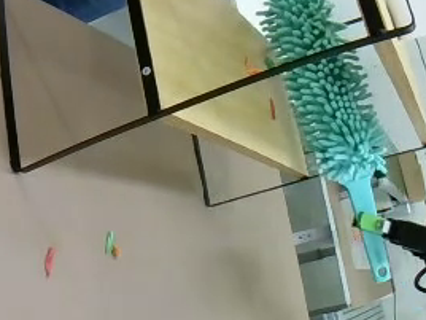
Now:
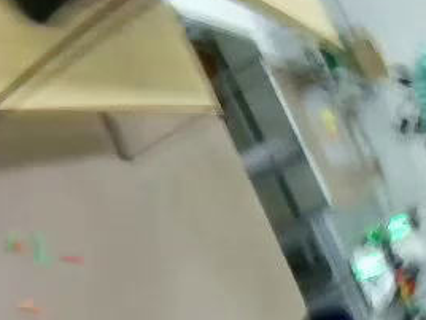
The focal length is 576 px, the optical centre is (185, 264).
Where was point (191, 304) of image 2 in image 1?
out of view
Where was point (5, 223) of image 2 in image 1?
[107, 228]
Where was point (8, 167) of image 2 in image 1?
[118, 178]
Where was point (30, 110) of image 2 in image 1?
[191, 126]
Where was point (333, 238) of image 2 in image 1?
out of view
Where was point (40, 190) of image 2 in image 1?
[139, 208]
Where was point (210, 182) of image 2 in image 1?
[268, 251]
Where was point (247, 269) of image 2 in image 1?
out of view
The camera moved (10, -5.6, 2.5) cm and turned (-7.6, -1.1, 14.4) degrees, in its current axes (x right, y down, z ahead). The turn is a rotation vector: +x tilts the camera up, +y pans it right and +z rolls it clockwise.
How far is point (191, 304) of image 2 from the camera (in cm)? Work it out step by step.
In image 1: out of view, so can't triangulate
Estimated depth ≈ 82.1 cm
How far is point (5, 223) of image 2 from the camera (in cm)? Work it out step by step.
In image 1: (107, 228)
Lens distortion: too large to triangulate
Estimated depth ≈ 58.8 cm
